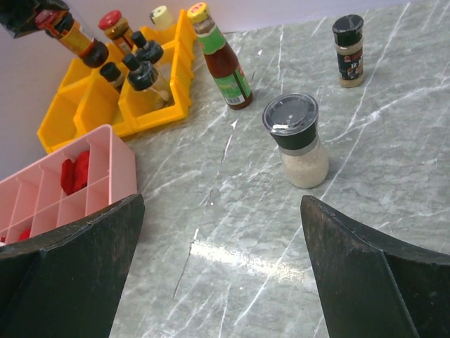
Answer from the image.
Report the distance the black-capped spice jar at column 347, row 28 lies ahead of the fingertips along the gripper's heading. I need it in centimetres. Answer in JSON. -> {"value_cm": 31.1}
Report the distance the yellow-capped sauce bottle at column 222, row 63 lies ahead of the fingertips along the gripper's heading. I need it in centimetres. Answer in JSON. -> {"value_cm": 33.5}
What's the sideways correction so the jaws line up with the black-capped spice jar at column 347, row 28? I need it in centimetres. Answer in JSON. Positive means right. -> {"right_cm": 16.5}
